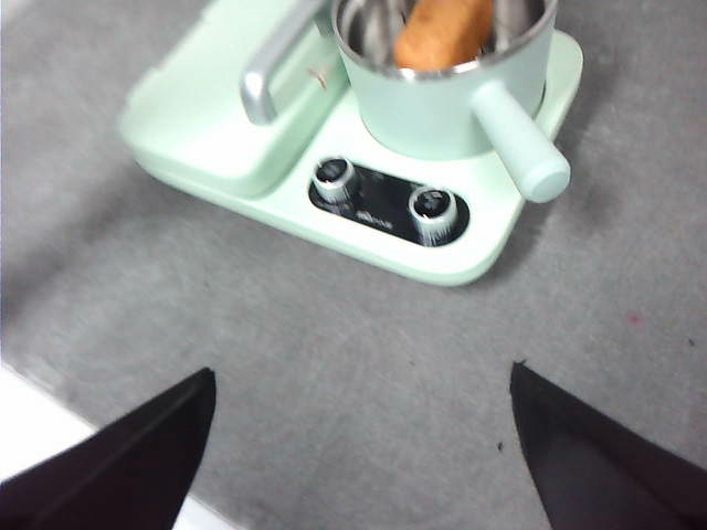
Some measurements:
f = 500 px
<question>Suppose you drive the end effector forward by 20in. Would you still come up short of the potato at (444, 33)? Reply YES or NO.</question>
<answer>NO.</answer>
<question>what's the side-to-side gap from the fingers to the potato at (444, 33)
I need it in inches.</question>
<answer>right: 2.2</answer>
